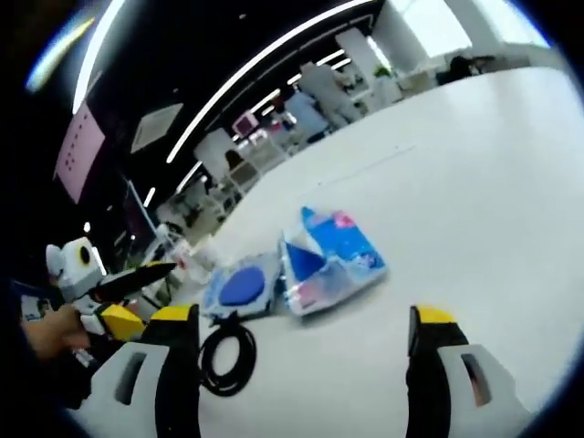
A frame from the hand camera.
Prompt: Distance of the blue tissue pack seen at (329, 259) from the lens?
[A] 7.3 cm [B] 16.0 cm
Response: B

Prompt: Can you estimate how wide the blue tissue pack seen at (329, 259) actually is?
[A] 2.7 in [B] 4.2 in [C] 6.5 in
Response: B

